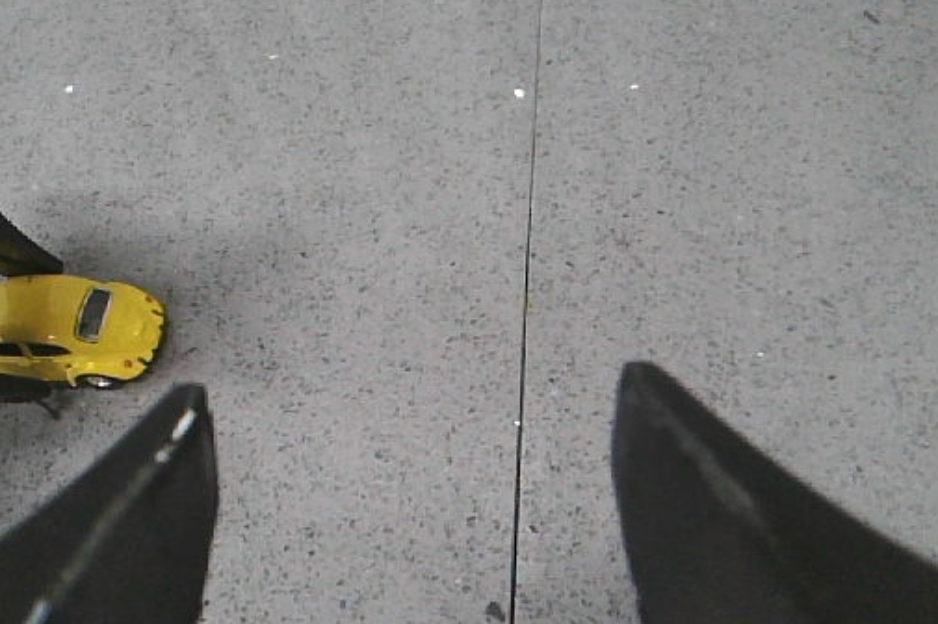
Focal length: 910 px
### How far laterally do the gripper fingers have to travel to be aligned with the beetle located at 49,329? Answer in centimetres.
15.7 cm left

### Tool tip moves 10 cm along its heading. Still short of the beetle located at 49,329 afterwards?
yes

